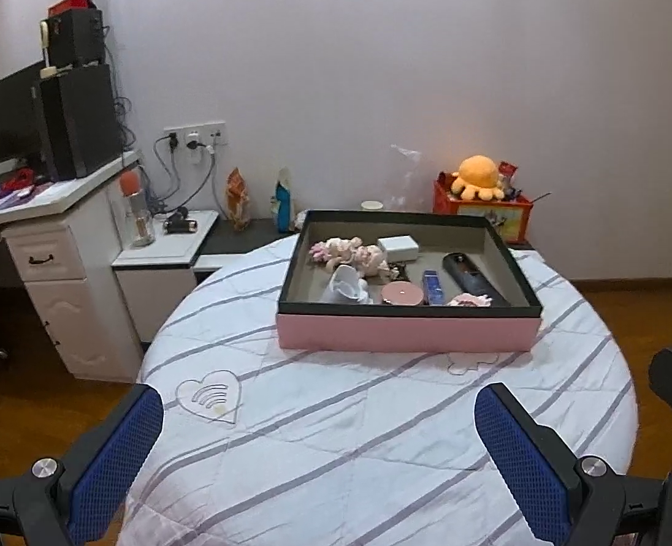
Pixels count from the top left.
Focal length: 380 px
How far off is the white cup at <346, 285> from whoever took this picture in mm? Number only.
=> 425
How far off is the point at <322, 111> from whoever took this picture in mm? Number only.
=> 1247
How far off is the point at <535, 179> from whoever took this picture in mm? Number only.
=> 1375
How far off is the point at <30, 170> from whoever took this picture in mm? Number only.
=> 1076
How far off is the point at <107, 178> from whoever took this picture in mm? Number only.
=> 1067
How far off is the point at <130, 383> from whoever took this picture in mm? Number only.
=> 1222
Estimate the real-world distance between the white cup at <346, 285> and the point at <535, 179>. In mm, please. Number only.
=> 1315
